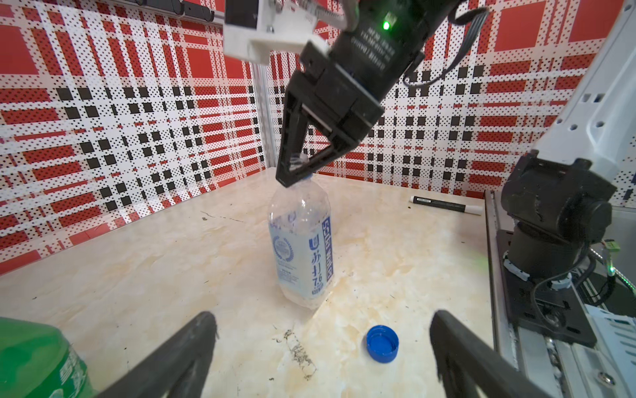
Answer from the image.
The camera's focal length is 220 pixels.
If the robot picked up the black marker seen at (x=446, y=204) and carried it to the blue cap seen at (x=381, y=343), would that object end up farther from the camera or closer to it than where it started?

closer

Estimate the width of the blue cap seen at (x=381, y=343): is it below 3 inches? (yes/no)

Yes

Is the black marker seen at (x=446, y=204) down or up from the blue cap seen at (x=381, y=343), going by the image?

up

